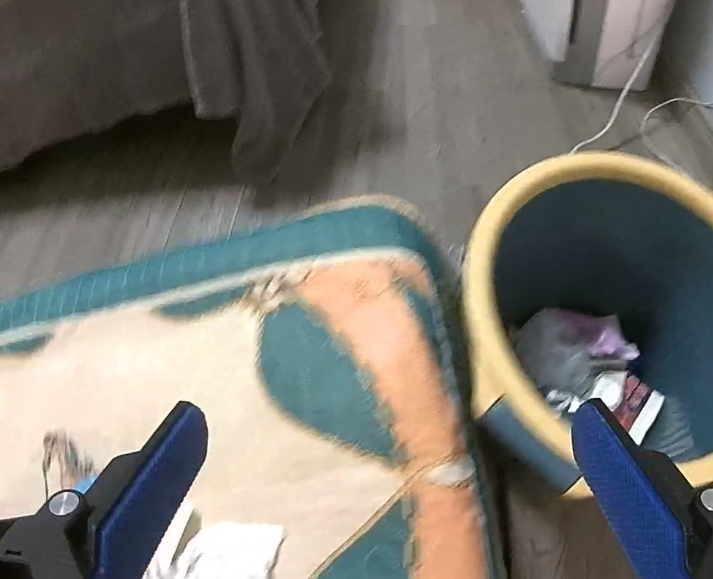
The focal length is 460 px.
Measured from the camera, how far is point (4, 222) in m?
0.832

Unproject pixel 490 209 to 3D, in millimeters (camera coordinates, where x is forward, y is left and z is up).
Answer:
(298, -91, 55)

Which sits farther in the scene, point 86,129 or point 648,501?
point 86,129

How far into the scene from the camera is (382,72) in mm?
888

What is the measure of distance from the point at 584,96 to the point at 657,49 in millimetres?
200

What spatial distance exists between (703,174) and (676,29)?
1.113 feet

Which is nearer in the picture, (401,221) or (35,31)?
(401,221)

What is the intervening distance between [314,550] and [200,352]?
160mm

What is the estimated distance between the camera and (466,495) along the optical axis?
0.244 meters

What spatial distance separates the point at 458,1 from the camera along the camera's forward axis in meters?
1.082

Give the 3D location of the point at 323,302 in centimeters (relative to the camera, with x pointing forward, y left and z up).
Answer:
(31.6, 2.3, -0.9)

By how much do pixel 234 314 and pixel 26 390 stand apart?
0.720 ft

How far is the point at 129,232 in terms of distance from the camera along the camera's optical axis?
73.4 centimetres

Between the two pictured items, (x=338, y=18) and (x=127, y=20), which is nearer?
(x=127, y=20)

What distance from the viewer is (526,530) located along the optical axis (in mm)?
412

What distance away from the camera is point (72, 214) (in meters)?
0.793

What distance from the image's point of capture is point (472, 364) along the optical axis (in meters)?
0.260

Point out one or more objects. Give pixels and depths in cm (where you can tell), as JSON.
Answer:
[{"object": "patterned rug", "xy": [217, 405], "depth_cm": 29.3}, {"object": "cord", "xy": [618, 107]}]
